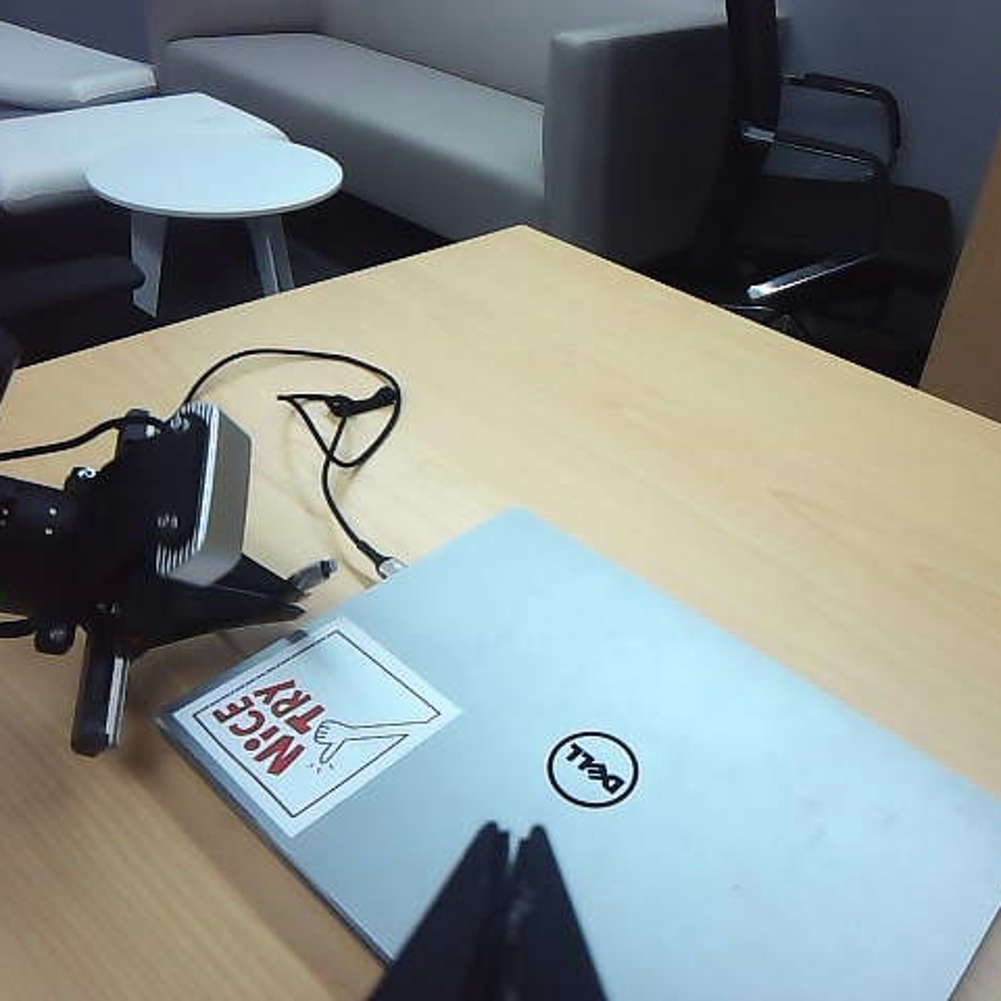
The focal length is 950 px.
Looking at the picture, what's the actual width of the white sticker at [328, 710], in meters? 0.089
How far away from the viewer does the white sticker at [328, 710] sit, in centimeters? 43.2
